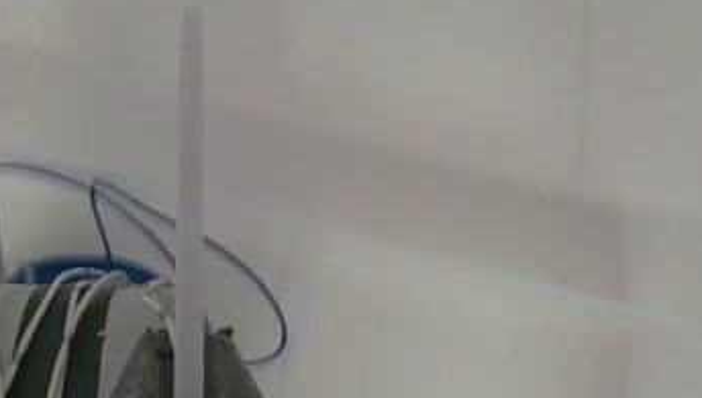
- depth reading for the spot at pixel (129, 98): 350 mm.
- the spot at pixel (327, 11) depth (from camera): 377 mm.
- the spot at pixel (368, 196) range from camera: 364 mm.
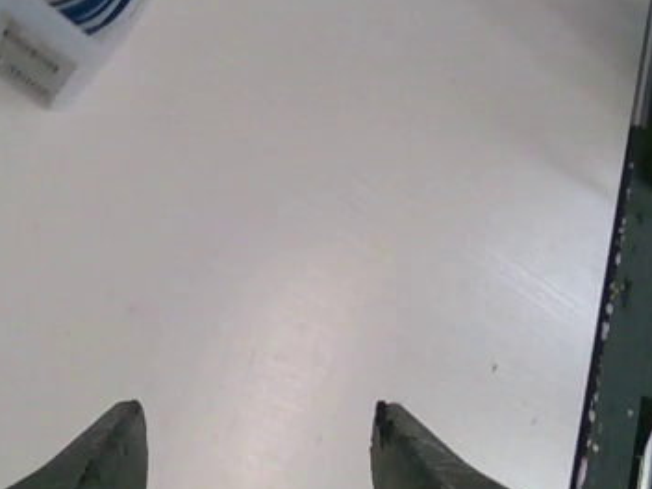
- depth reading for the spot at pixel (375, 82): 413 mm.
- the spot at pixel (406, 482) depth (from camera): 108 mm.
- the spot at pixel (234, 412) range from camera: 322 mm.
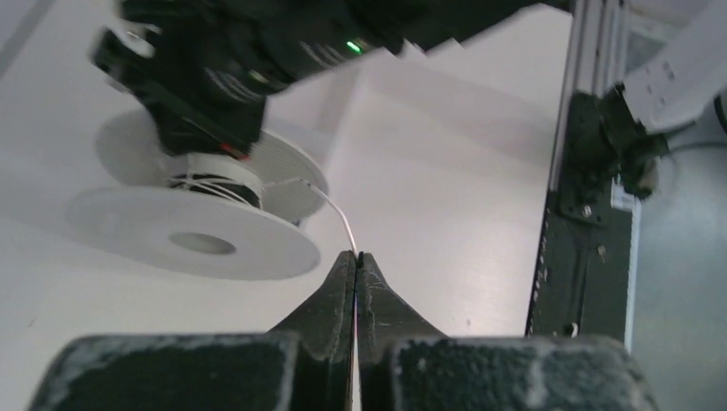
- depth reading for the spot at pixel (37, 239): 447 mm.
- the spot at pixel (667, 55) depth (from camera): 385 mm.
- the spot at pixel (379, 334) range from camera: 75 mm.
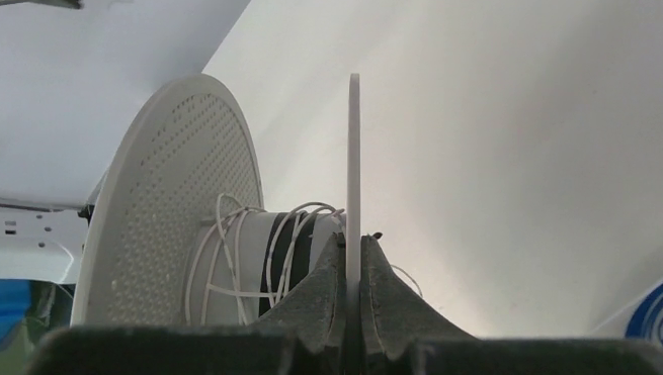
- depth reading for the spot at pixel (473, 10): 392 mm.
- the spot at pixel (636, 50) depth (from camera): 299 mm.
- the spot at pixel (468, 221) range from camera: 359 mm.
